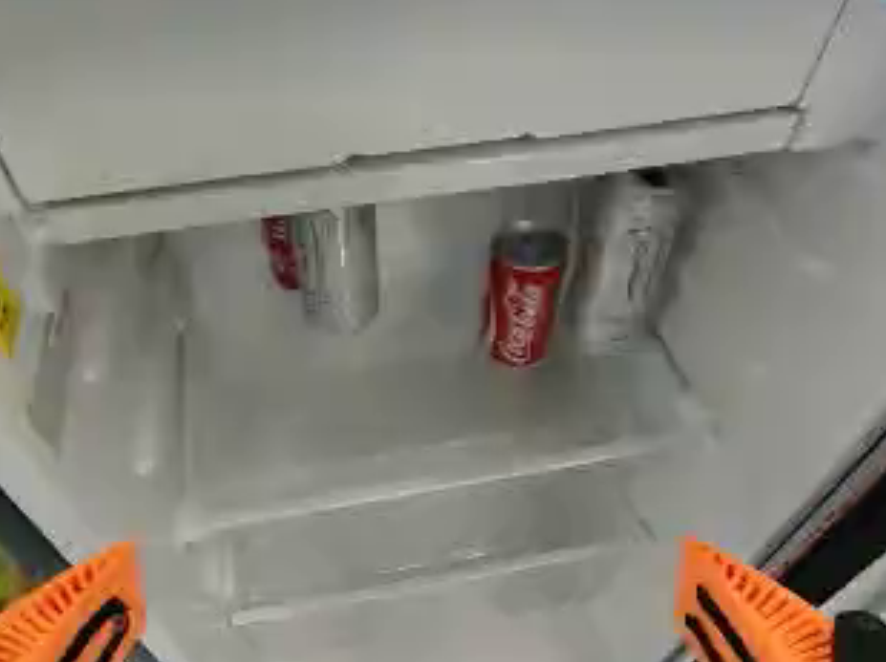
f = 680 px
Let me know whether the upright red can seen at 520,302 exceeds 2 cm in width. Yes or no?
yes
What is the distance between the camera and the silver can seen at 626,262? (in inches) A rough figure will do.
approx. 19 in
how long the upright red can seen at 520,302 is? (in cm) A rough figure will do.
approx. 11 cm
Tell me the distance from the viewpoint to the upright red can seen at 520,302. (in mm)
approx. 496 mm
